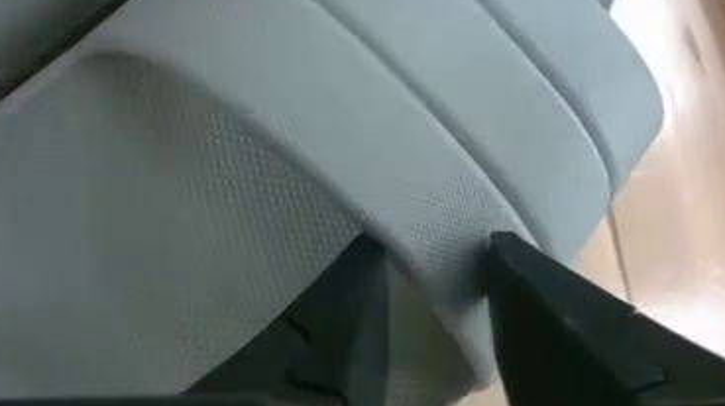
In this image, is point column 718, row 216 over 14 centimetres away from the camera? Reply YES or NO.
YES

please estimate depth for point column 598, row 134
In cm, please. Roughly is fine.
I'd estimate 12 centimetres.

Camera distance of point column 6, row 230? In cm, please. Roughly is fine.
Close to 11 centimetres.

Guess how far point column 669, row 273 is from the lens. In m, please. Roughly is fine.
Looks like 0.21 metres.

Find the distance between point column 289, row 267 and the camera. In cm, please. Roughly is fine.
Depth: 11 centimetres.

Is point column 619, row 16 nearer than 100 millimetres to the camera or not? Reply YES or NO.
NO

